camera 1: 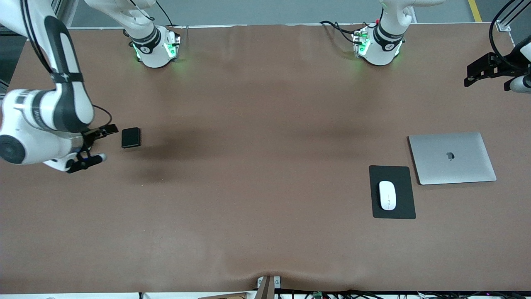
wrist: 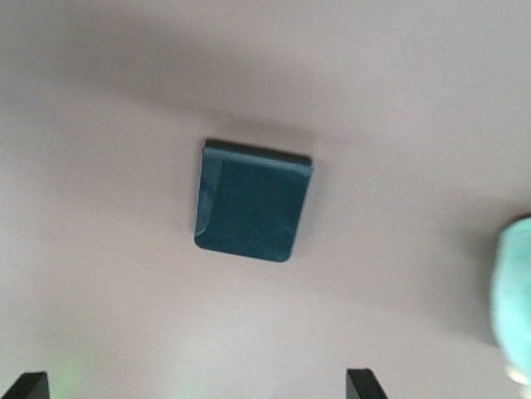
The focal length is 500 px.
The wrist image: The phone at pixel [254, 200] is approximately 7 cm in width.
